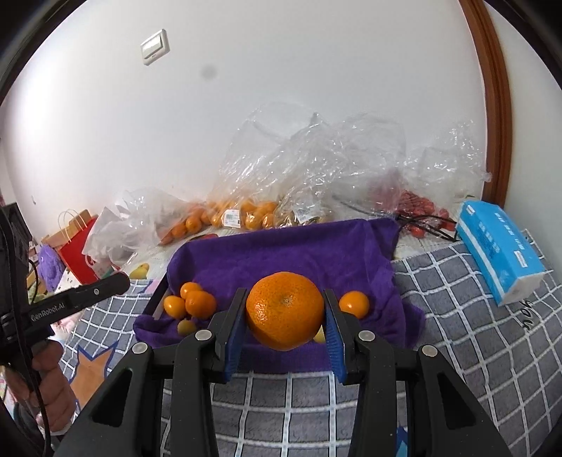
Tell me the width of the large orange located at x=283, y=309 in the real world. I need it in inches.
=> 1.5 inches
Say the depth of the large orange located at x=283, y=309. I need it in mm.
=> 95 millimeters
